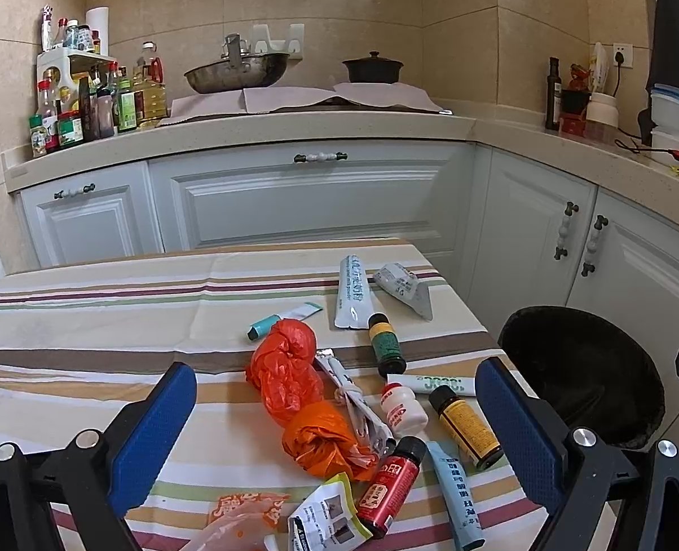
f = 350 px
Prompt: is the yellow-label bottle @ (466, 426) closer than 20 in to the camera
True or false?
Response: True

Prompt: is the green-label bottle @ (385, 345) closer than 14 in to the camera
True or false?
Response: True

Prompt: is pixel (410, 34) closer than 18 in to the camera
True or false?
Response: False

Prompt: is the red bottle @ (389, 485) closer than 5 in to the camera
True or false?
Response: False

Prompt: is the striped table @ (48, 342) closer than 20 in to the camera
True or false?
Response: True

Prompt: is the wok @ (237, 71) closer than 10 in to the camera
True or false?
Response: False

